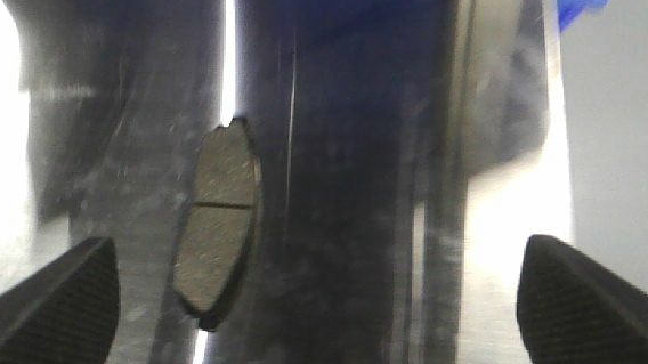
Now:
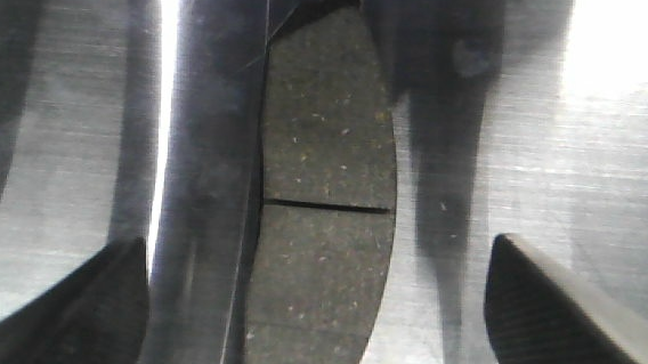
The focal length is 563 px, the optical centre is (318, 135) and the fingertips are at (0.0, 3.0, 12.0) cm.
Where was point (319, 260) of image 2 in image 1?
[213, 228]
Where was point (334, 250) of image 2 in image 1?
[221, 224]
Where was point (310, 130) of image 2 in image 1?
[215, 172]
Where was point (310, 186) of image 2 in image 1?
[212, 195]
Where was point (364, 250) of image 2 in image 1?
[234, 223]
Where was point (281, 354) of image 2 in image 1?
[191, 273]
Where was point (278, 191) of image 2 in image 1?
[198, 197]
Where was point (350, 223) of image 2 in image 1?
[229, 211]
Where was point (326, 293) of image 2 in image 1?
[215, 244]
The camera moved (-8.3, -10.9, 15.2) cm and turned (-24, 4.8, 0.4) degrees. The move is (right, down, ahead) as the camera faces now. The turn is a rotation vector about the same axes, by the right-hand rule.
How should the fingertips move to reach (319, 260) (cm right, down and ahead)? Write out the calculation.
Match in image 1: (213, 228)
Lens distortion: small
Corrected for the turn = (213, 228) rotated by (24, -4.8, -0.4) degrees = (160, -12)
Parallax in y = -12 − 260 = -272 px
Pixels from centre = -12 − 135 = -147 px
Depth = (focal length × move down − pixels from centre × move ahead) ÷ parallax = (563 × (-10.9) − (-147) × 15.2) ÷ (-272) = (-6136.7 − (-2234.4)) ÷ (-272) = -3902.3 ÷ (-272) = 14.3 cm
Right of the camera = (x − centre x) × depth ÷ focal length = (319 − 318) × 14.3 ÷ 563 = 0.0 cm
Down from the camera = (y − centre y) × depth ÷ focal length = (260 − 135) × 14.3 ÷ 563 = 3.2 cm
Offset = (right, down, depth) − fingertips = (0.0, 3.2, 14.3) − (0.0, 3.0, 12.0) = (0.0, 0.2, 2.3) cm
Would closing now pinch that exact spot? no
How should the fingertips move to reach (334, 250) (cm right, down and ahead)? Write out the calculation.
Match in image 1: (221, 224)
Lens distortion: small
Corrected for the turn = (221, 224) rotated by (24, -4.8, -0.4) degrees = (168, -16)
Parallax in y = -16 − 250 = -266 px
Pixels from centre = -16 − 135 = -151 px
Depth = (focal length × move down − pixels from centre × move ahead) ÷ parallax = (563 × (-10.9) − (-151) × 15.2) ÷ (-266) = (-6136.7 − (-2295.2)) ÷ (-266) = -3841.5 ÷ (-266) = 14.4 cm
Right of the camera = (x − centre x) × depth ÷ focal length = (334 − 318) × 14.4 ÷ 563 = 0.4 cm
Down from the camera = (y − centre y) × depth ÷ focal length = (250 − 135) × 14.4 ÷ 563 = 2.9 cm
Offset = (right, down, depth) − fingertips = (0.4, 2.9, 14.4) − (0.0, 3.0, 12.0) = (0.4, -0.1, 2.4) cm
Would closing now pinch that exact spot? no
